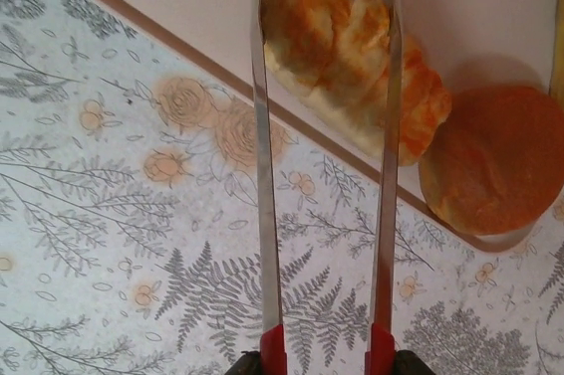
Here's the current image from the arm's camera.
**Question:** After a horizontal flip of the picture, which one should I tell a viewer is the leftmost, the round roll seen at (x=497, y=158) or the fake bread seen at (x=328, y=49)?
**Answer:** the round roll

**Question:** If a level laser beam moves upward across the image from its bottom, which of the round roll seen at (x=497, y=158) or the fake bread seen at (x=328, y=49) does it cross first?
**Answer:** the round roll

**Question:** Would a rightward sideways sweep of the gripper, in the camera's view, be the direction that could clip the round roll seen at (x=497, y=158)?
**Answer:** yes

